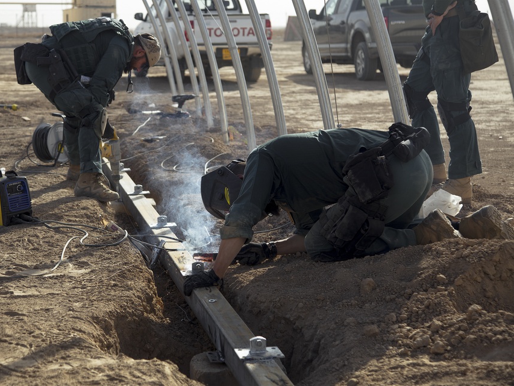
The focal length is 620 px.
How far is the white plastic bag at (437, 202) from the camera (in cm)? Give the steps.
Edge pixels: (420, 208), (462, 205)
Actual size ≈ 27.6 cm
Size in the image = √((462 − 420)² + (208 − 205)²) = 42 px
Distance = focal length × actual size ÷ size in the image = 620 × 27.6 ÷ 42 = 407.4 cm
